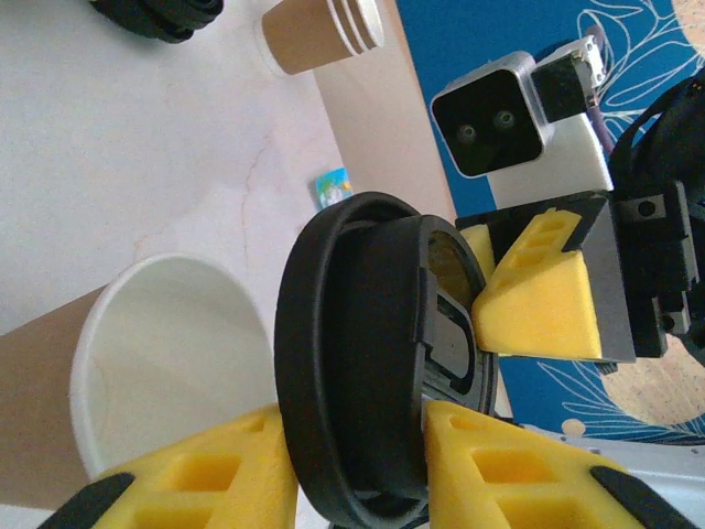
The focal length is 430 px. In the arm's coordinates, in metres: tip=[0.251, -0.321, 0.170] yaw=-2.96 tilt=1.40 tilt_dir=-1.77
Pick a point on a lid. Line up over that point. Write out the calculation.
Lid: at (353, 364)
Going straight down, the gripper lands: left of the picture
Gap right in the picture ~ -0.015 m, after correcting for the viewing angle (in raw pixels, the point is right of the landing spot)
Gap up in the picture ~ 0.006 m
Picture right, in the arm's axes = (cos(yaw), sin(yaw)) = (cos(-2.96), sin(-2.96)) = (-0.984, -0.181)
Picture up, in the arm's axes = (-sin(yaw), cos(yaw)) = (0.181, -0.984)
Move = gap right * picture right + gap up * picture up = -0.015 * (-0.984, -0.181) + 0.006 * (0.181, -0.984) = (0.016, -0.003) m
Target = tip + move = (0.251, -0.321) + (0.016, -0.003) = (0.267, -0.324) m
Length of the move = sqrt(0.016**2 + (-0.003)**2) = 0.016 m
Lined up before moving (within 0.02 m)? 0.016 < 0.02, so yes
